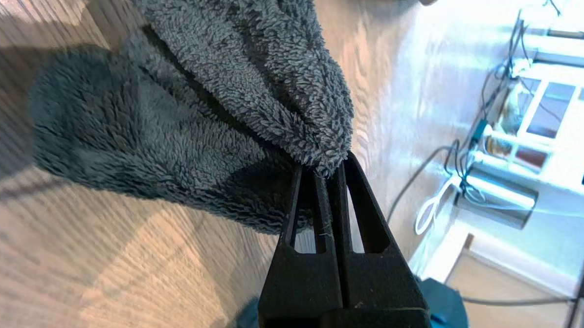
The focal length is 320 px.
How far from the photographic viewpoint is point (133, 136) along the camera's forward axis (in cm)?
16.0

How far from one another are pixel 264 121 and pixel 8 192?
19.7 cm

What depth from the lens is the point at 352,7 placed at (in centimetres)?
38.9

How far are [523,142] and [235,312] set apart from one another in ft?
4.65

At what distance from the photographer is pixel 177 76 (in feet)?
0.54

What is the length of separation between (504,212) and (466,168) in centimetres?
26.6

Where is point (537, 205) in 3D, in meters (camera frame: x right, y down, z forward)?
(1.021, 0.171, 1.293)

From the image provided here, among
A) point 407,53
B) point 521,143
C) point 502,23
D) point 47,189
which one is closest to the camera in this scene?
point 47,189

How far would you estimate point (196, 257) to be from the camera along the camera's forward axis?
0.34 metres

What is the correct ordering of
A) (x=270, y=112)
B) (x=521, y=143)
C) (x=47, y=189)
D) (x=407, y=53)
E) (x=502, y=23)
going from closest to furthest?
(x=270, y=112), (x=47, y=189), (x=407, y=53), (x=502, y=23), (x=521, y=143)

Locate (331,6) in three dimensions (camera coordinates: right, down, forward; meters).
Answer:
(0.045, -0.175, 0.359)

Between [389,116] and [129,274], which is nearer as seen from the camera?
[129,274]

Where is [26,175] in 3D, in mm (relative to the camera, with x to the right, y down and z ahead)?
(-178, 8, 218)

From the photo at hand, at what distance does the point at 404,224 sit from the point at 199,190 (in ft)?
2.81

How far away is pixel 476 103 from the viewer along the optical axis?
3.520 feet

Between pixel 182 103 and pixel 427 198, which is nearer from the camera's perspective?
pixel 182 103

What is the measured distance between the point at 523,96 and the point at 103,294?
169.3cm

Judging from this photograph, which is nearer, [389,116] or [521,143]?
[389,116]

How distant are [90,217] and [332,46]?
1.009ft

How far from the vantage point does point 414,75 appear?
1.974 feet

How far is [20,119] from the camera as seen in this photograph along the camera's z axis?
0.20m

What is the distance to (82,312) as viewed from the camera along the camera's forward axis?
28.6 centimetres

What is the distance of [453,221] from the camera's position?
1.57 metres
